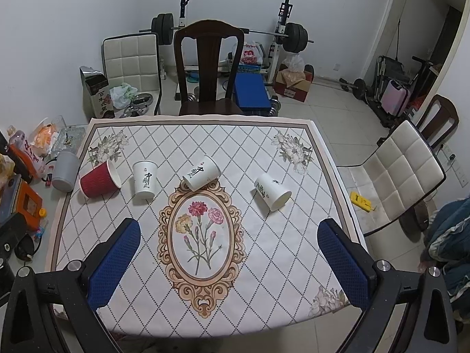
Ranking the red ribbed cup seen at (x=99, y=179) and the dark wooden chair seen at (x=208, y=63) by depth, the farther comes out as the dark wooden chair.
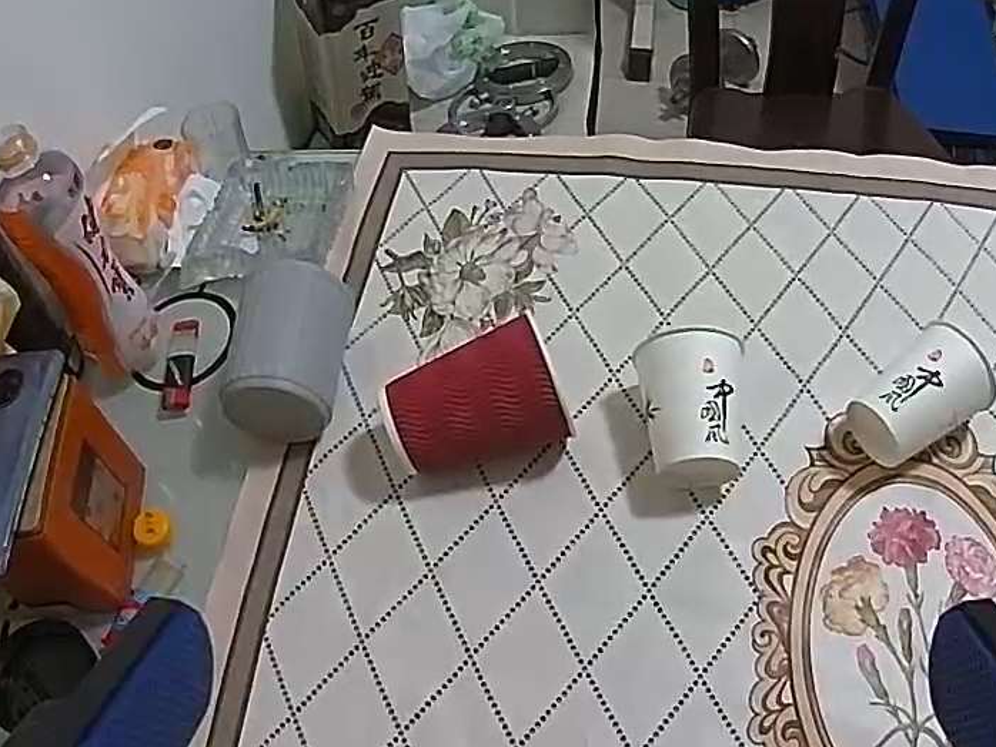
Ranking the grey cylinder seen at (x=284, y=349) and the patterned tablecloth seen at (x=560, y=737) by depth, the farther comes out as the grey cylinder.
